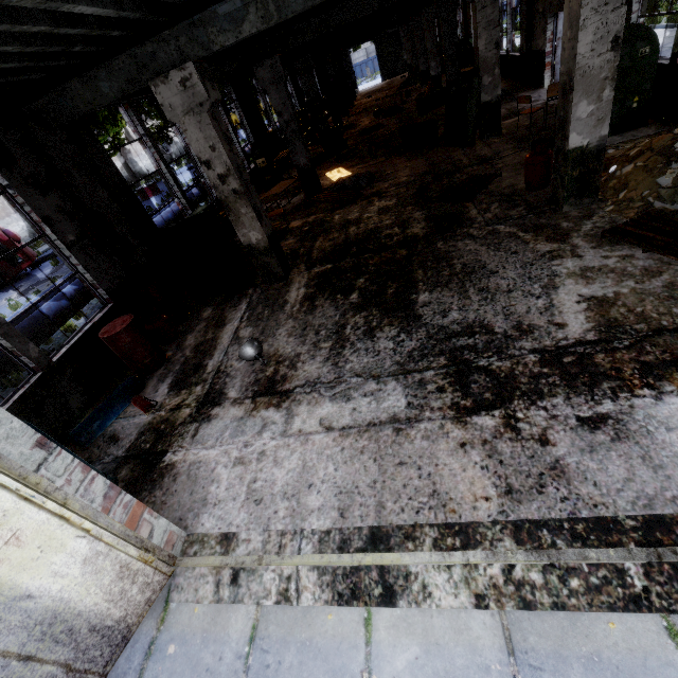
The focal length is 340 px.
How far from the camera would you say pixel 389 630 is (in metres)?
2.60

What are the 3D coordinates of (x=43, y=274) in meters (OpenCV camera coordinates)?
(-15.04, -3.27, 17.28)

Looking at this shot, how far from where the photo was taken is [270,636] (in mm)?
2814

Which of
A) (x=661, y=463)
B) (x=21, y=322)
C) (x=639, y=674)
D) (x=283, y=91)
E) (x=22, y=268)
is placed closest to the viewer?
(x=639, y=674)

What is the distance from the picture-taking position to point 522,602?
8.11 ft

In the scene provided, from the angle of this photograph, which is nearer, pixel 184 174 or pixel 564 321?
pixel 564 321

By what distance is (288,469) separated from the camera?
3.85 meters

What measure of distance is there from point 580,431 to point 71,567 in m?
4.43

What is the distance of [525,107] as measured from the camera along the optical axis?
11992 millimetres

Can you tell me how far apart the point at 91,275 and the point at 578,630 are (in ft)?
27.6

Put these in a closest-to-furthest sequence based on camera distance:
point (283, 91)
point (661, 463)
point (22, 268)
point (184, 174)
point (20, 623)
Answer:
point (20, 623), point (661, 463), point (283, 91), point (22, 268), point (184, 174)

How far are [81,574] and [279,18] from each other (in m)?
6.88

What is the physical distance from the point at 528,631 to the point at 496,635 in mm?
215

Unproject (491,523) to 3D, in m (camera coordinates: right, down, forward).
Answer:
(1.27, 1.54, 2.83)

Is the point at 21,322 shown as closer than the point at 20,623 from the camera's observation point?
No

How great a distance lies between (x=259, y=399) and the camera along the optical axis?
16.1ft

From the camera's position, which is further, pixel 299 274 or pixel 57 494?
pixel 299 274

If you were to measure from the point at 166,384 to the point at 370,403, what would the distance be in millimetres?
3844

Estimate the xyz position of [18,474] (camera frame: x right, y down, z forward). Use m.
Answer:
(-2.21, 0.93, 2.34)

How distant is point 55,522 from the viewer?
8.20 feet

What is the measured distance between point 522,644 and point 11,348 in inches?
283

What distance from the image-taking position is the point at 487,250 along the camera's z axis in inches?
233

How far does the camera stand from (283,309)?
21.8 feet
